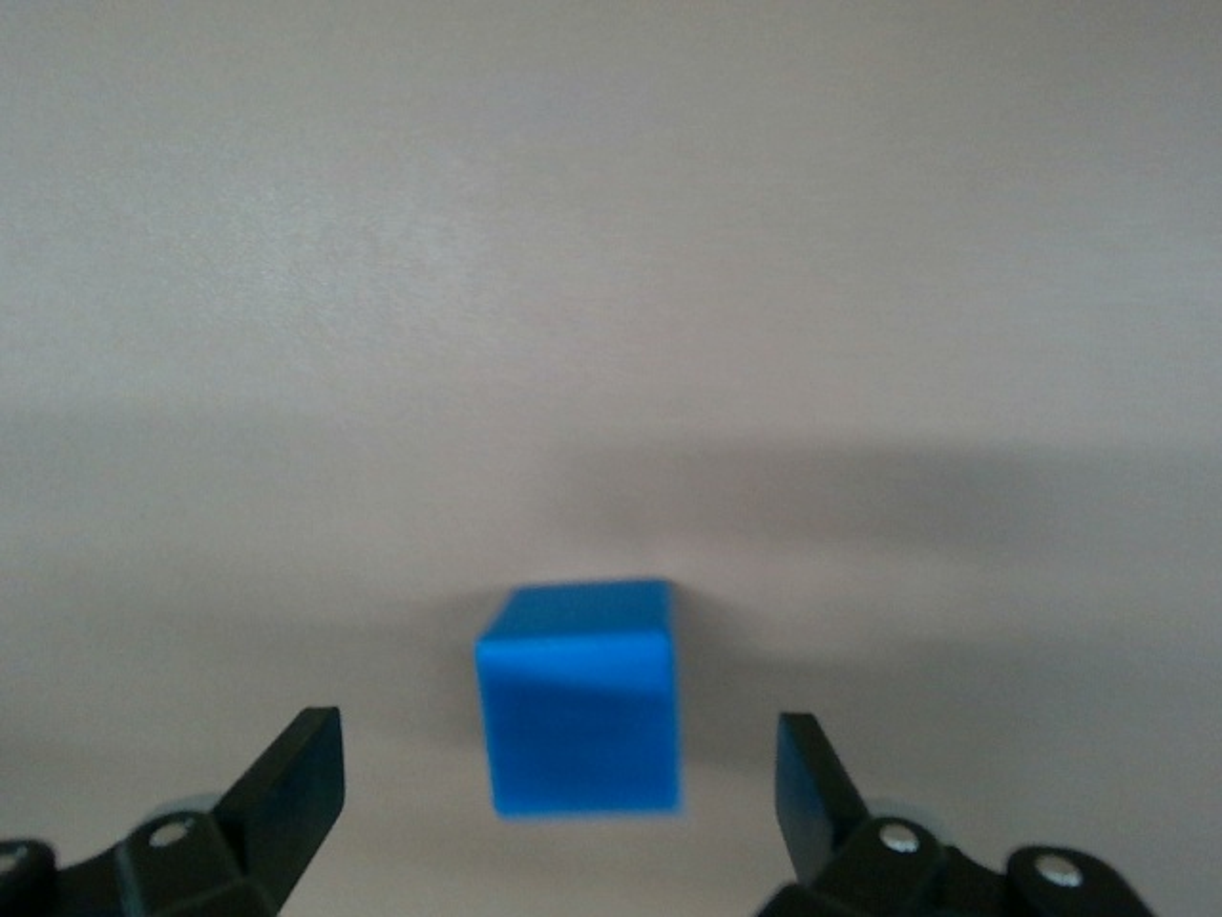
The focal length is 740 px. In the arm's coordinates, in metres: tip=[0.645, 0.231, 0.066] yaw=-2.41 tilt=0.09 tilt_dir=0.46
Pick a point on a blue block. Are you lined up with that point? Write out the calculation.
Blue block: at (575, 660)
Spot straight below the gripper: (580, 686)
Error right in the image ≈ 0.000 m
Error up in the image ≈ 0.007 m
Image right, in the arm's axes = (cos(yaw), sin(yaw)) = (cos(-2.41), sin(-2.41)) = (-0.744, -0.668)
Image up, in the arm's axes = (-sin(yaw), cos(yaw)) = (0.668, -0.744)
Move = error right · image right + error up · image up = 0.000 · (-0.744, -0.668) + 0.007 · (0.668, -0.744) = (0.005, -0.005) m
Goal = tip + move = (0.645, 0.231) + (0.005, -0.005) = (0.650, 0.226) m
Distance to move = √(0.005² + (-0.005)²) = 0.007 m
Lined up (within 0.02 m)? 0.007 < 0.02, so yes
